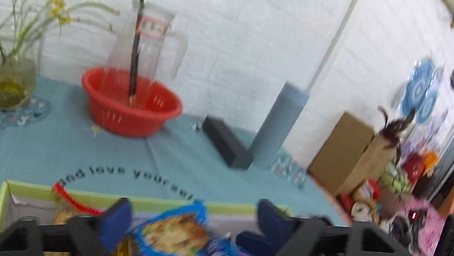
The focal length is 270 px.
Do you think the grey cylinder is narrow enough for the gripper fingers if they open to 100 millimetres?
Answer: yes
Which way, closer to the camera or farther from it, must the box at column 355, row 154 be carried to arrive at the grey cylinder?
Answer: closer
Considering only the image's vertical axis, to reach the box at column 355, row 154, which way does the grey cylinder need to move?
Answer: down
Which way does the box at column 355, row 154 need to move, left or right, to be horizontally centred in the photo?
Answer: left
